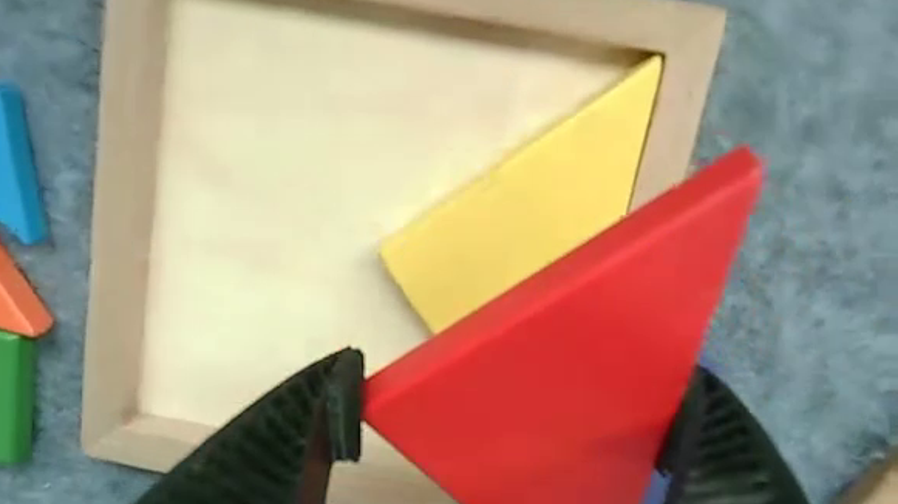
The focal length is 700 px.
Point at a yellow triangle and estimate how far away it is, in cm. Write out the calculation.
Location: (560, 189)
Opposite edges: (406, 295), (646, 130)
Apparent size = √((646 − 406)² + (295 − 130)²) = 291 px
Real size ≈ 6.0 cm
Depth = focal length × real size ÷ apparent size = 700 × 6.0 ÷ 291 = 14.4 cm
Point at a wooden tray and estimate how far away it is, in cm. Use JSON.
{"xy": [302, 85], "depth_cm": 15.1}
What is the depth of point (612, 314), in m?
0.104
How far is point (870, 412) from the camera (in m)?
0.156
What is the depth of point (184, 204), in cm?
15.7
